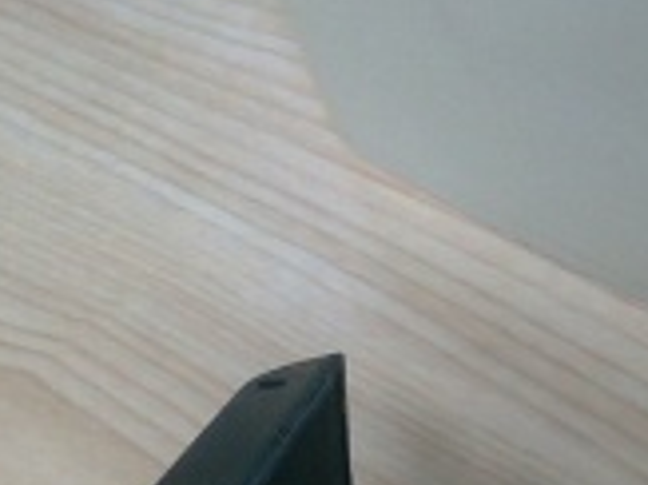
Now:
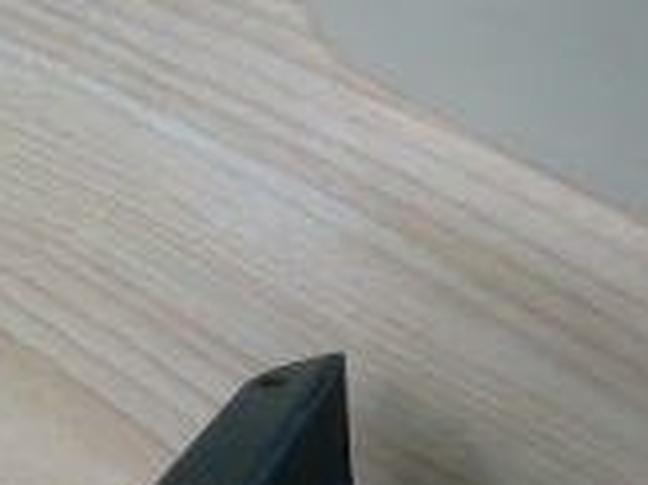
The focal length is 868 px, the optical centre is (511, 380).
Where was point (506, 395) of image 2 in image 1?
[503, 450]
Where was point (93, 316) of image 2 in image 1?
[139, 380]
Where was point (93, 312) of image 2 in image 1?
[139, 377]
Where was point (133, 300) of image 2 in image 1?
[174, 366]
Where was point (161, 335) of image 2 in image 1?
[199, 398]
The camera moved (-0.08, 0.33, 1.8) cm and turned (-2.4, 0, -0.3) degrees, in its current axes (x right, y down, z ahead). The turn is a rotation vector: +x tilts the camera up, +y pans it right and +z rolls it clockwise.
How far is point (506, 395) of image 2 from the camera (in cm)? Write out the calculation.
Same point in image 1: (503, 450)
Lens distortion: small
Corrected for the turn = (503, 450) rotated by (2.4, 0, 0.3) degrees = (503, 413)
Shift in y = 413 − 395 = 18 px
Pixels from centre = 413 − 380 = 33 px
Depth = (focal length × move down − pixels from centre × move ahead) ÷ shift = (868 × 0.33 − 33 × 1.8) ÷ 18 = (286.44 − 59.4) ÷ 18 = 227.04 ÷ 18 = 12.6 cm
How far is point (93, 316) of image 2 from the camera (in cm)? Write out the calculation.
Same point in image 1: (139, 380)
Lens distortion: small
Corrected for the turn = (139, 380) rotated by (2.4, 0, 0.3) degrees = (139, 342)
Shift in x = 139 − 93 = 46 px
Pixels from centre = 139 − 511 = -372 px
Depth = (focal length × move right − pixels from centre × move ahead) ÷ shift = (868 × (-0.08) − (-372) × 1.8) ÷ 46 = (-69.44 − (-669.6)) ÷ 46 = 600.16 ÷ 46 = 13.0 cm
